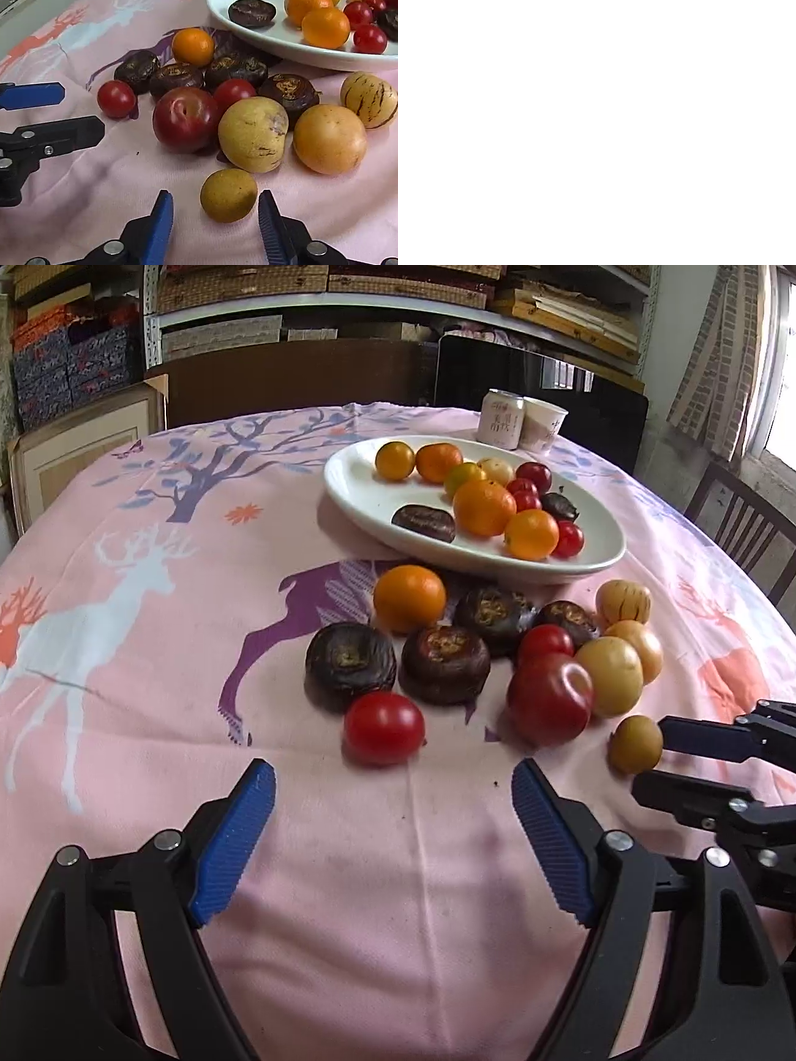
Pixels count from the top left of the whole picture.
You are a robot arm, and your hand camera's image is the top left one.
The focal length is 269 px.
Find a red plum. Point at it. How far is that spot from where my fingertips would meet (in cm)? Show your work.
Where the fingertips would meet: at (219, 203), depth ~ 12.9 cm
Red plum: at (185, 120), depth ~ 14.6 cm
Ahead = object depth - fingertip depth = 14.6 - 12.9 = 1.7 cm
Right of the fingertips ~ -1.8 cm
Down from the fingertips ~ -4.2 cm
Total distance = sqrt(ahead**2 + right**2 + down**2) = sqrt(1.7**2 + (-1.8)**2 + (-4.2)**2) = 4.9 cm
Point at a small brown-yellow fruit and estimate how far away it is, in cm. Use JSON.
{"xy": [228, 195], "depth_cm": 12.3}
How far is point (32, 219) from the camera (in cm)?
14.5
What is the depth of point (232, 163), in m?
0.145
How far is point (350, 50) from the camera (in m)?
0.206
